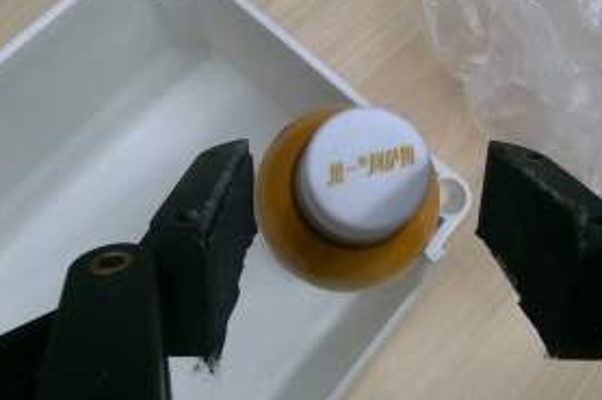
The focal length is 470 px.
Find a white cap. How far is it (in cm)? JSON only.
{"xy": [367, 158], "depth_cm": 10.8}
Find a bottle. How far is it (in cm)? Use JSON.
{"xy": [347, 184], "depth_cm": 10.6}
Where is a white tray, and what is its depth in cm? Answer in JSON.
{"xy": [29, 174], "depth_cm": 26.0}
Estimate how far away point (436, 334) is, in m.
0.262
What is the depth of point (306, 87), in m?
0.231
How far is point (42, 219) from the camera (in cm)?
26.1
